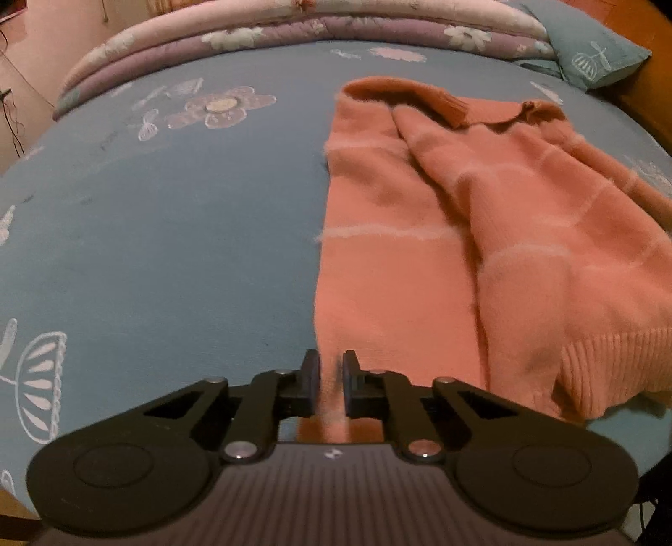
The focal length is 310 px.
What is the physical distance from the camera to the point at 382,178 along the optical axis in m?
0.253

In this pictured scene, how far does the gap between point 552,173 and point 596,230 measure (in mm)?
92

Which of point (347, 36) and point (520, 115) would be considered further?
point (347, 36)

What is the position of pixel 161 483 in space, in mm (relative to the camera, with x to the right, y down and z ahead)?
(-32, 38, 43)

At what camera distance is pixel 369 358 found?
16.3 cm

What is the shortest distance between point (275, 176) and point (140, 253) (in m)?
0.149

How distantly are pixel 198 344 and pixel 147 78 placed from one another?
2.945ft

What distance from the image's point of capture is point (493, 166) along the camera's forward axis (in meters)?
0.299

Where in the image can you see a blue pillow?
(587, 55)

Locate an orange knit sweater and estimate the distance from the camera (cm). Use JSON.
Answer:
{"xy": [400, 252], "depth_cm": 21.5}

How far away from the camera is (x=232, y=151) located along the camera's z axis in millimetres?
328

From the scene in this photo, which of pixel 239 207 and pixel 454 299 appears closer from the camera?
pixel 454 299

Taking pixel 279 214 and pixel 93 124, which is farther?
pixel 93 124

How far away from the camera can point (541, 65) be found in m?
0.686

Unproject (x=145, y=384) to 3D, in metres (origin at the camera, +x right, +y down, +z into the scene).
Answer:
(-0.126, 0.067, 0.176)

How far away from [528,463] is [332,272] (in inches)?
6.84

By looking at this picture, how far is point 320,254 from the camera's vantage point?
0.728ft

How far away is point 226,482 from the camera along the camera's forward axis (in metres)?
0.048

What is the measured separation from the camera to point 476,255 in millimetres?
209

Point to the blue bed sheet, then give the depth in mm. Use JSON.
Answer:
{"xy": [167, 231], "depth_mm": 256}
